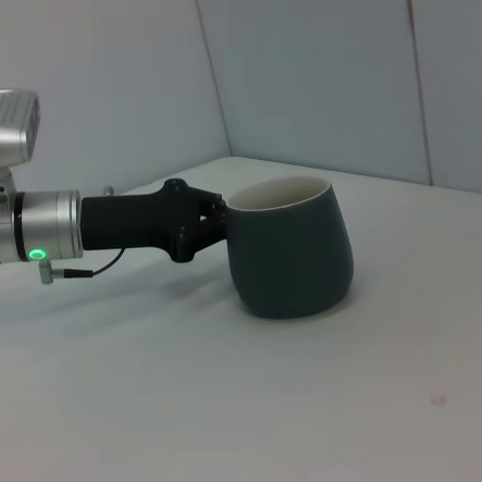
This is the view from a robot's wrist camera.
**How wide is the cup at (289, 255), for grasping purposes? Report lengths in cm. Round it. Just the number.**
9

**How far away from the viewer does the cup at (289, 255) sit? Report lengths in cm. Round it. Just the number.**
48

